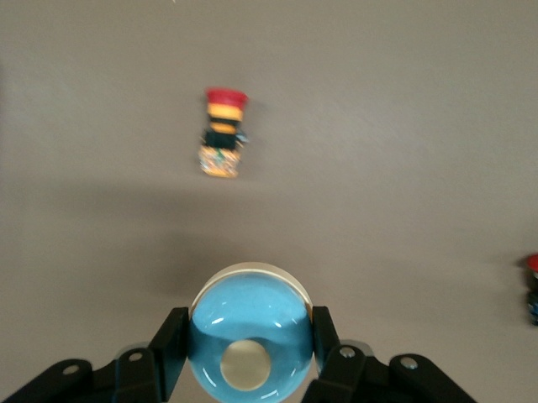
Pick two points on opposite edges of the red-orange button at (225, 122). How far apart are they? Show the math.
Actual size ≈ 7.8 cm
Edges: (219, 177), (230, 89)
Size in pixels = √((230 - 219)² + (177 - 89)²) = 89 px
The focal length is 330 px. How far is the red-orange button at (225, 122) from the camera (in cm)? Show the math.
Distance = focal length × actual size / size in pixels = 330 × 7.8 / 89 = 28.9 cm
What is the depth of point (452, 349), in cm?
34.7
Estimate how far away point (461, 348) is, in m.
0.347
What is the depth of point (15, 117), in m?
0.315
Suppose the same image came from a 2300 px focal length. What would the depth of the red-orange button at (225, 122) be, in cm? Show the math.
Distance = focal length × actual size / size in pixels = 2300 × 7.8 / 89 = 201.6 cm
